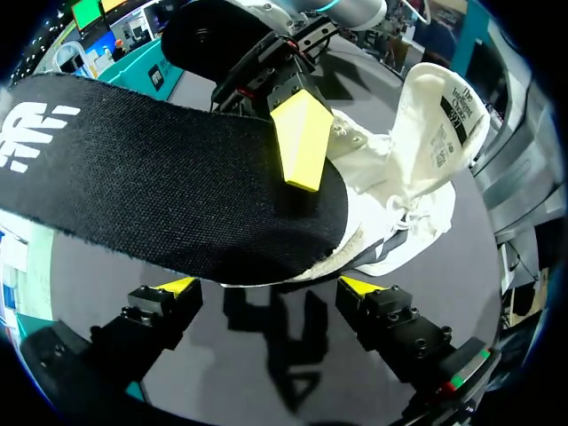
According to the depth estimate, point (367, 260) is 6.3 inches from the camera.
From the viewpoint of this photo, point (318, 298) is 6.6 inches away.
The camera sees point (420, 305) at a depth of 5.9 inches.
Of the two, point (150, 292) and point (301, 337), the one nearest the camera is point (150, 292).
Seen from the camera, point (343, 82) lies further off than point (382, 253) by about 6.0 inches.
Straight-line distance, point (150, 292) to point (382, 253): 7.3 inches.
